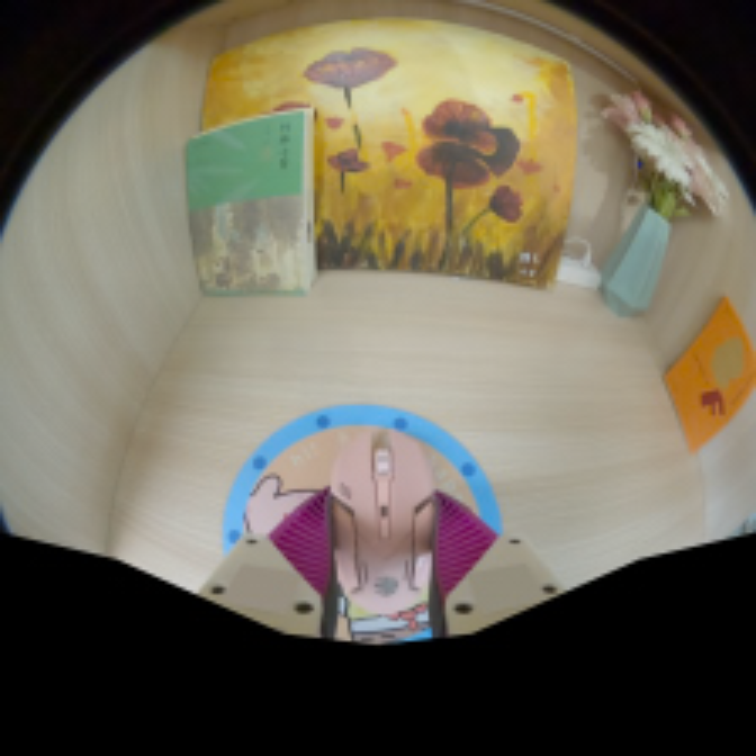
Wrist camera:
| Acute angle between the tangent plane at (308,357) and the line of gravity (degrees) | 90 |
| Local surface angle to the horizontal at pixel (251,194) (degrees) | 77 |
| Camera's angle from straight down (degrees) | 37 |
